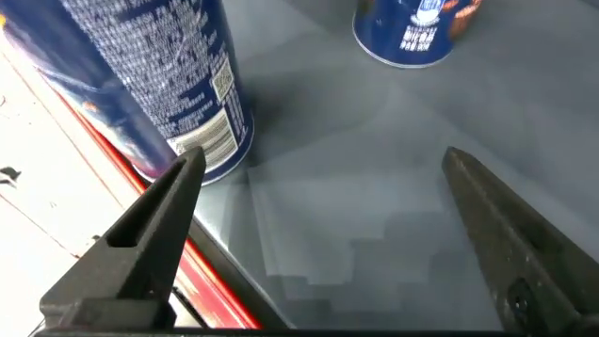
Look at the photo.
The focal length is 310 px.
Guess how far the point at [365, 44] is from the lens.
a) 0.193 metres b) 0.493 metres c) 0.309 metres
a)
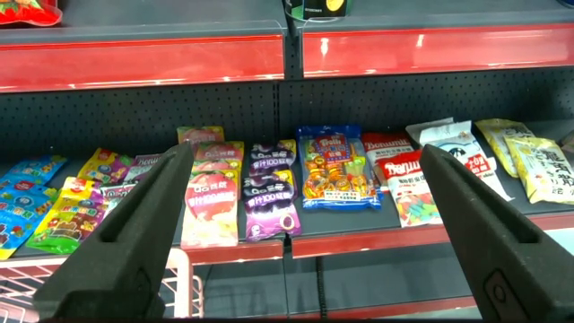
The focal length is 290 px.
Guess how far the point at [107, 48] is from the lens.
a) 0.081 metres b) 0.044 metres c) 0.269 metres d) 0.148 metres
c)
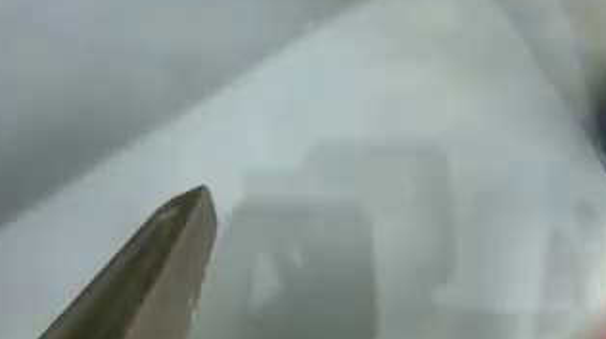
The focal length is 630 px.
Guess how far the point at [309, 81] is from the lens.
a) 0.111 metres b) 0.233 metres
b)
